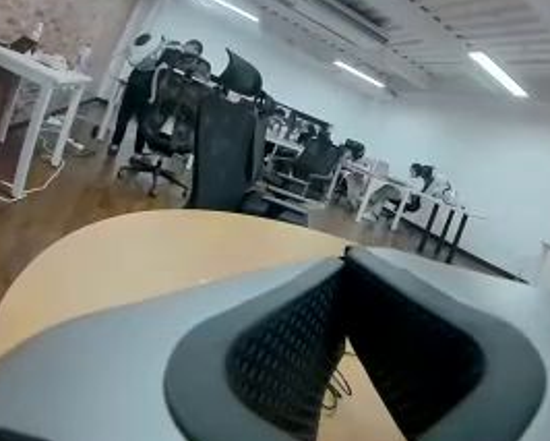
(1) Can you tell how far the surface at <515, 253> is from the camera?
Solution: approximately 3.51 meters
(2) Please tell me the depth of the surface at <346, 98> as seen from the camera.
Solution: approximately 4.98 meters
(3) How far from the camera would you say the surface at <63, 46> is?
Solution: approximately 2.62 meters
